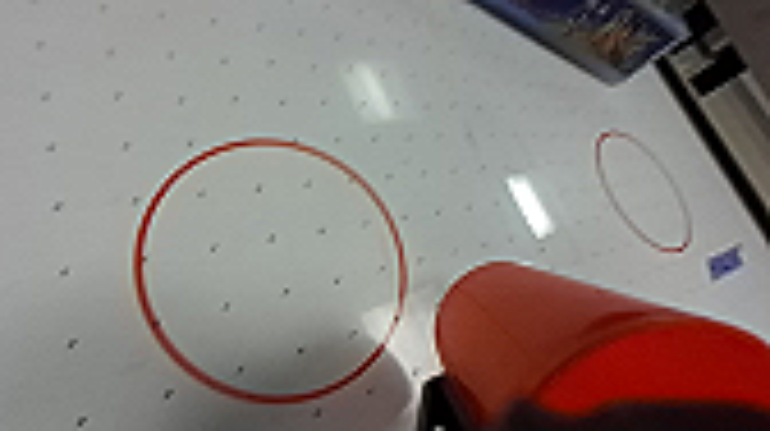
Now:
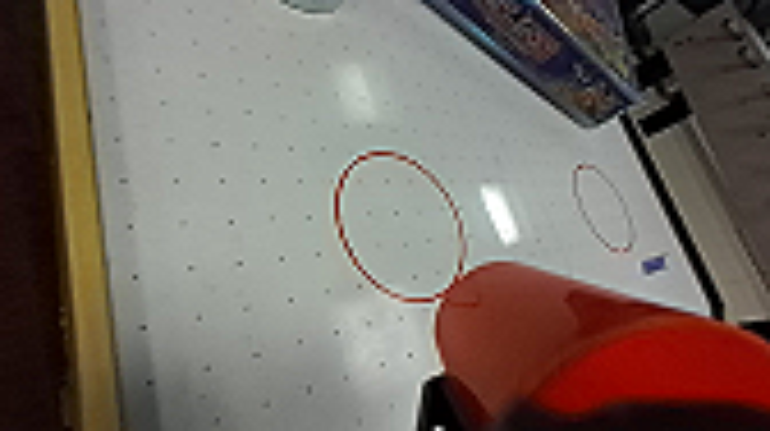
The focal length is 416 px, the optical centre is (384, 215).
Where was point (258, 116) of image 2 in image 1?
out of view
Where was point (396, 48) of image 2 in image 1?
out of view
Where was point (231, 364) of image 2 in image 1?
out of view
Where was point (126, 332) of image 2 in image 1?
out of view
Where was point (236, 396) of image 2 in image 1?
out of view
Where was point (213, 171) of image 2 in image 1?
out of view
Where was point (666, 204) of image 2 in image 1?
[736, 178]
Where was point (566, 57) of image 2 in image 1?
out of view
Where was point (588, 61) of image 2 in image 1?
out of view
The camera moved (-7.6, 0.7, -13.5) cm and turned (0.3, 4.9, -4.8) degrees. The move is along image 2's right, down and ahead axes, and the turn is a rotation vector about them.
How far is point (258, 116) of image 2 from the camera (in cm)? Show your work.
Match in image 1: out of view, so can't triangulate
Depth: about 28.0 cm
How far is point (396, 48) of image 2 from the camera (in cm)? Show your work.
Match in image 1: out of view, so can't triangulate
Depth: about 40.0 cm
